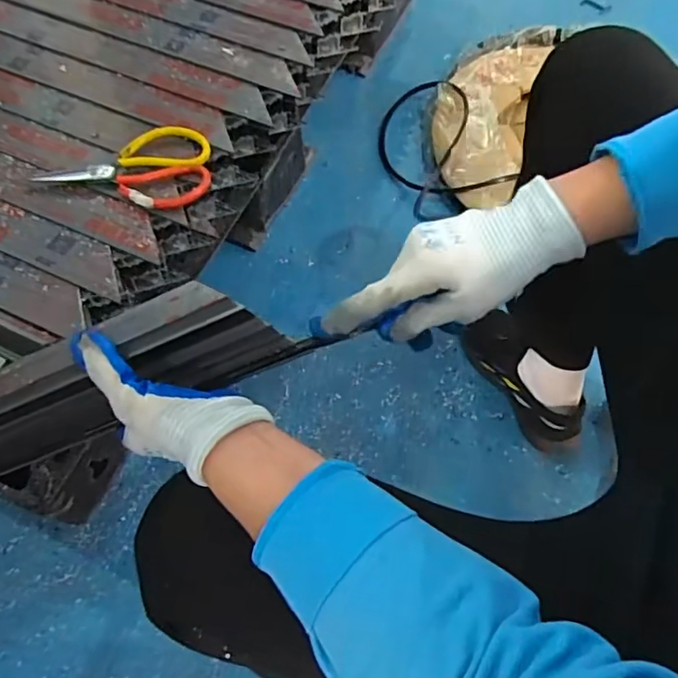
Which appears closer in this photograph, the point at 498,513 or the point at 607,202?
the point at 607,202

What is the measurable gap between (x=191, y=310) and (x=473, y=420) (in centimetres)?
53.6

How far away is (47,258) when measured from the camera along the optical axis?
606 mm

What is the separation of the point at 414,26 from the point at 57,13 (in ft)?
2.25

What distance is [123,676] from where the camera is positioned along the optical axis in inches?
26.74

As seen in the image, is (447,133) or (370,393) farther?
(447,133)

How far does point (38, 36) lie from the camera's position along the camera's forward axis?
740 millimetres

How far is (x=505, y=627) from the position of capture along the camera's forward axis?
26.5cm

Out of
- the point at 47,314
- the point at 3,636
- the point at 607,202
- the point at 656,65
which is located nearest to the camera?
the point at 607,202

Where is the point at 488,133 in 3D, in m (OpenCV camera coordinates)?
(0.253, -0.347, 0.962)

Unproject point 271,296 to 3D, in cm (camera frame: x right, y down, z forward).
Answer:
(-10.6, -6.7, 89.4)

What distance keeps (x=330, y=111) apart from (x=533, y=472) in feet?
2.31

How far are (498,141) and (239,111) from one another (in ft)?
1.54

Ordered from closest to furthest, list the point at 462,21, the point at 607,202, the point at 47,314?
the point at 607,202 → the point at 47,314 → the point at 462,21

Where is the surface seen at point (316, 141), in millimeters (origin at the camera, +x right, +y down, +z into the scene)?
(-40, -352, 1014)

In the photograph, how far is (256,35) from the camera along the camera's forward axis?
748mm

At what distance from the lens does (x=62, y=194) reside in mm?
643

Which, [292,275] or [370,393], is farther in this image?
[292,275]

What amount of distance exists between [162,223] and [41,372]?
28.1 cm

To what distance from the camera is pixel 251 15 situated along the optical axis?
0.77 m

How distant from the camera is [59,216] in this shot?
63.4cm

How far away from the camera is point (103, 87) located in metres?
0.71

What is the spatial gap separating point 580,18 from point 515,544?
1.15 meters
